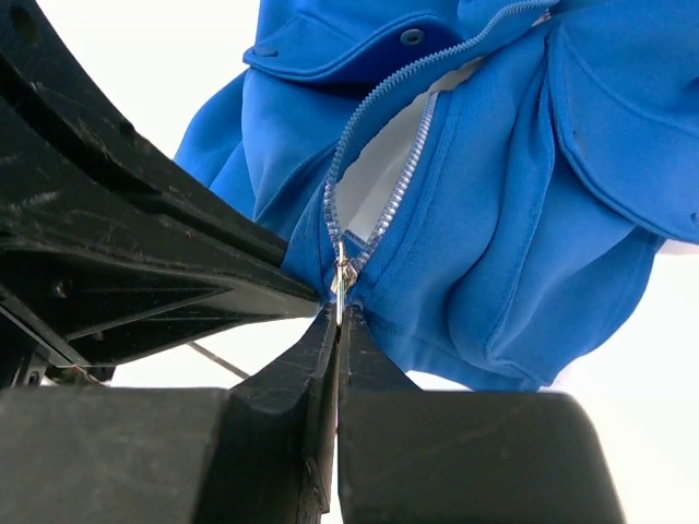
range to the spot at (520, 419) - 3 centimeters.
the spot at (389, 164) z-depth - 17 centimeters.
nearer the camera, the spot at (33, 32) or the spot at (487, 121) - The spot at (33, 32).
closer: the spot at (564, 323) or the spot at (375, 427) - The spot at (375, 427).
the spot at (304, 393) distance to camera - 7 centimeters.
